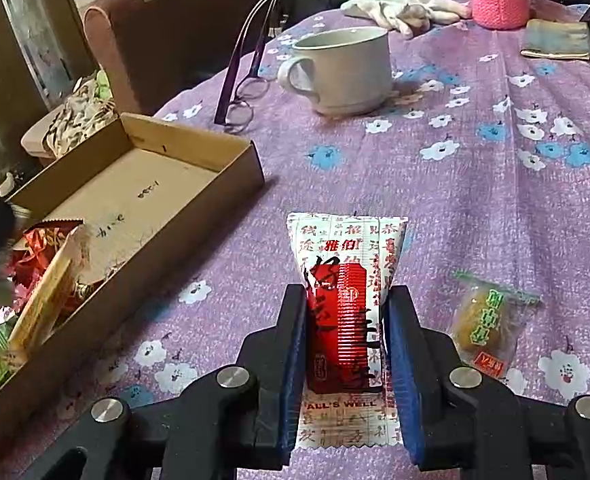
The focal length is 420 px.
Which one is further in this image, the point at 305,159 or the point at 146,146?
the point at 146,146

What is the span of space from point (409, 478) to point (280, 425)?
0.098m

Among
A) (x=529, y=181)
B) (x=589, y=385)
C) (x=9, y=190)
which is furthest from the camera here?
(x=9, y=190)

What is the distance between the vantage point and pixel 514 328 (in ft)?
0.547

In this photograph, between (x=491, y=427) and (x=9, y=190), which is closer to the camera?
(x=491, y=427)

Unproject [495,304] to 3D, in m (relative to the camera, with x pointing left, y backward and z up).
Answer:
(-0.085, -0.165, -0.030)

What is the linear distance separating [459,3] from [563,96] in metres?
0.303

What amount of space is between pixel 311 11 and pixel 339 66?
139.4cm

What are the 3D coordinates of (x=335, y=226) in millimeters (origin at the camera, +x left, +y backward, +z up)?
(-12, -130, 4)

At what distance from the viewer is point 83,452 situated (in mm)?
62

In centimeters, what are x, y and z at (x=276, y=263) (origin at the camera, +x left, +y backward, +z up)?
(1.1, -24.8, -1.4)

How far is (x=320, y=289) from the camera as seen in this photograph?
11.8cm

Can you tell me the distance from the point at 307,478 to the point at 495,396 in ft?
0.360

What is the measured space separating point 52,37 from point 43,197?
3.197m

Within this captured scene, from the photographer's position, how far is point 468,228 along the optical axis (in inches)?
8.64

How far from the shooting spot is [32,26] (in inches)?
96.01

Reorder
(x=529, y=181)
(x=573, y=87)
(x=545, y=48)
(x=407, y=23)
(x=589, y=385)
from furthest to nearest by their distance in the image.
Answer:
(x=407, y=23) → (x=545, y=48) → (x=573, y=87) → (x=529, y=181) → (x=589, y=385)

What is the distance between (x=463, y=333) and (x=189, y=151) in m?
0.273

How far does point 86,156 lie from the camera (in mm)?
389

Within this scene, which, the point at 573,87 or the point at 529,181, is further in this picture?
the point at 573,87

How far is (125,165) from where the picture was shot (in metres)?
0.393

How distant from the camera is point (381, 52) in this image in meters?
0.317

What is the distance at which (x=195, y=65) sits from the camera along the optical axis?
1450 mm
